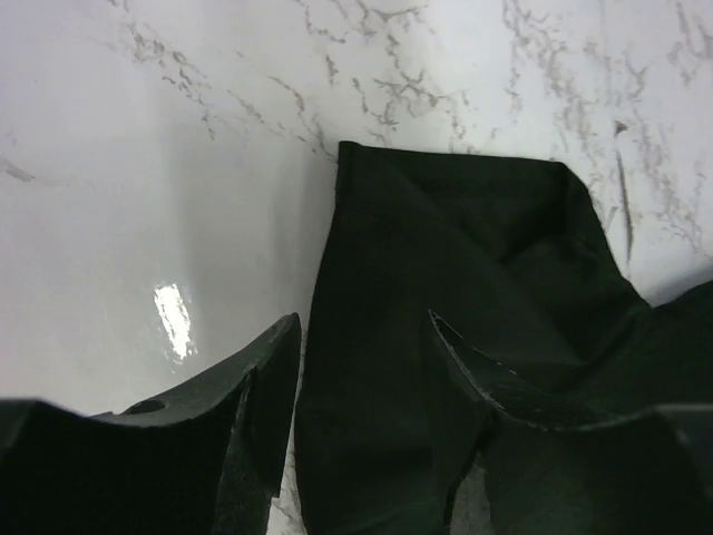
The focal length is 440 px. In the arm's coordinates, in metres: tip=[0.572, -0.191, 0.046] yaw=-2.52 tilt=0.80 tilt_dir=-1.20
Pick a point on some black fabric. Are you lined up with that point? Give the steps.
Black fabric: pixel (540, 365)
Spot straight below the gripper: (347, 314)
Error right in the image: about 0.081 m
Error up in the image: about -0.025 m
Image right, in the arm's axes = (cos(yaw), sin(yaw)) = (cos(-2.52), sin(-2.52)) = (-0.813, -0.582)
Image up, in the arm's axes = (-sin(yaw), cos(yaw)) = (0.582, -0.813)
Move = error right * image right + error up * image up = 0.081 * (-0.813, -0.582) + (-0.025) * (0.582, -0.813) = (-0.080, -0.027) m
Target = tip + move = (0.572, -0.191) + (-0.080, -0.027) = (0.492, -0.218) m
Length of the move = sqrt((-0.080)^2 + (-0.027)^2) = 0.084 m
Lined up (within 0.02 m)? 0.084 >= 0.02, so no
